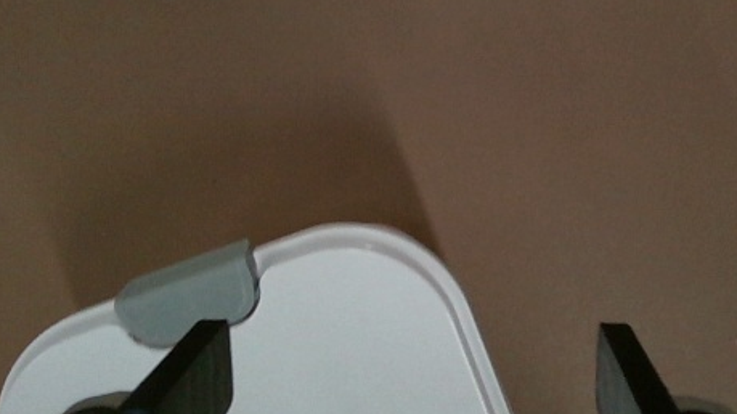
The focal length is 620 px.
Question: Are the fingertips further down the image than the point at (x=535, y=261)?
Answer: Yes.

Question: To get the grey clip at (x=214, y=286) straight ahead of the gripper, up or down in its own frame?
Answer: Down.

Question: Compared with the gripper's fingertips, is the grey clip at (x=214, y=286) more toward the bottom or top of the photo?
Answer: Top.

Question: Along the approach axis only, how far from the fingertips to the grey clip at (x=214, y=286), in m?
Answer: About 0.112 metres.

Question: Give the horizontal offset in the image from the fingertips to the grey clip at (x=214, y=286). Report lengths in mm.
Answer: Left 97 millimetres.

